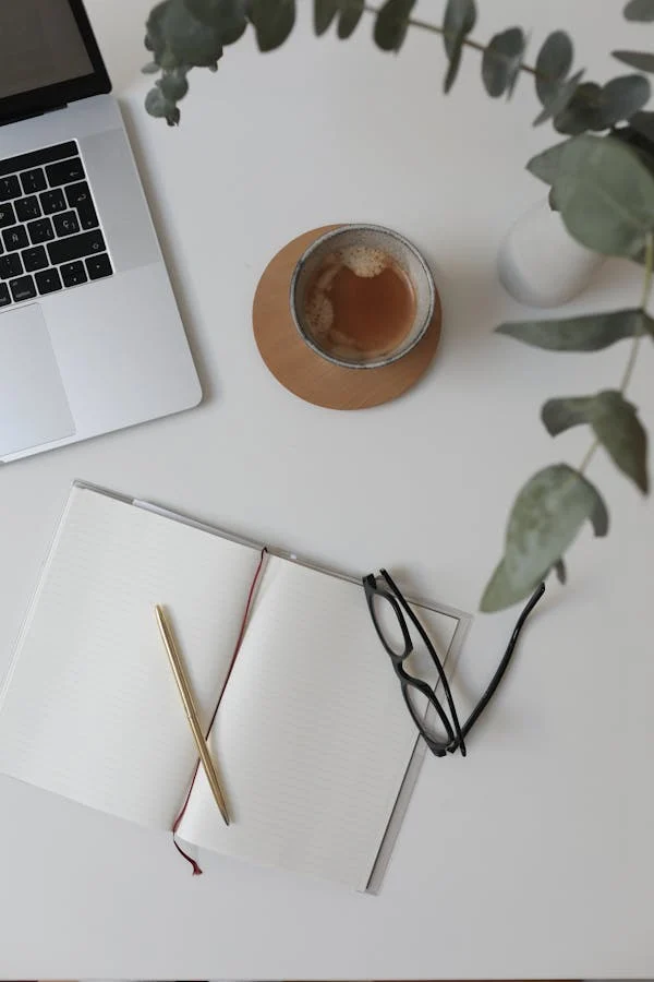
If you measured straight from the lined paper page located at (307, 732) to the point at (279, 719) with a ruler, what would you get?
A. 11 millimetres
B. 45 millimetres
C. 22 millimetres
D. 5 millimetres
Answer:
C. 22 millimetres
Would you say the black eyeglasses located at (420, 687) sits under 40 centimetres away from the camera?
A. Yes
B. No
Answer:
B. No
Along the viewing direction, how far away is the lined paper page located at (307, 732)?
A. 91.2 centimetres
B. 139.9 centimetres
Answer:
A. 91.2 centimetres
